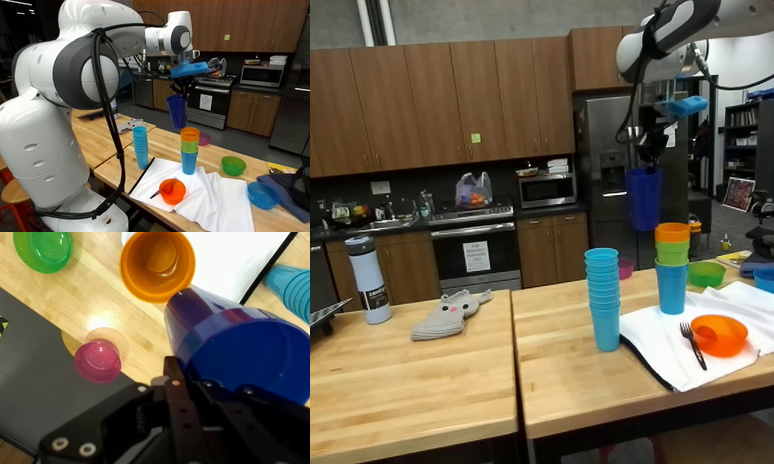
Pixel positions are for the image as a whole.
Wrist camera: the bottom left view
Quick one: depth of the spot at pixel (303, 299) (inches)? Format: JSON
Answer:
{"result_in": 14.1}
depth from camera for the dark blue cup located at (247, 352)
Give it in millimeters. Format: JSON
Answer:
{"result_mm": 201}
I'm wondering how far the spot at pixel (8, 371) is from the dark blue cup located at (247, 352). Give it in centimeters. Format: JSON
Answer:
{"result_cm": 219.2}
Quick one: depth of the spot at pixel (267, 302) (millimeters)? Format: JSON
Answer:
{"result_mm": 539}
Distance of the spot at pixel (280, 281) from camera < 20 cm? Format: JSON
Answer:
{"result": false}
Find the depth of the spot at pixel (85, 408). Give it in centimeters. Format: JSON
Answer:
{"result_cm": 209.4}
